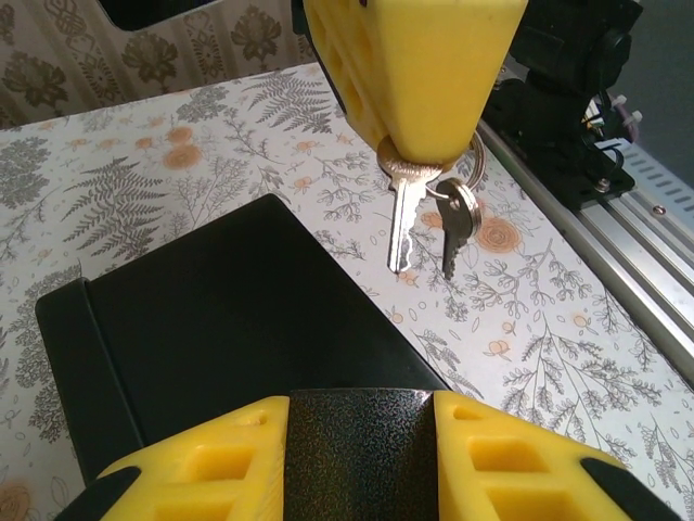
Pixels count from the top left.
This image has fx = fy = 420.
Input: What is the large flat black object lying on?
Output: a surface with a floral and leaf pattern
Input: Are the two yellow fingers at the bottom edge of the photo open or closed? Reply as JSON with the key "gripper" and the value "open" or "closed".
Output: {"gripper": "open"}
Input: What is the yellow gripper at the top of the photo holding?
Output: It is holding two keys on a metal ring.
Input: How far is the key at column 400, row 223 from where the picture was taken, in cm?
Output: 9.1 centimeters
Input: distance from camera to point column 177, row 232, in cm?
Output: 38.5 centimeters
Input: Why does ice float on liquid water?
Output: Ice floats because it is less dense than liquid water.
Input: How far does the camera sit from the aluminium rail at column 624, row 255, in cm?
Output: 34.6 centimeters
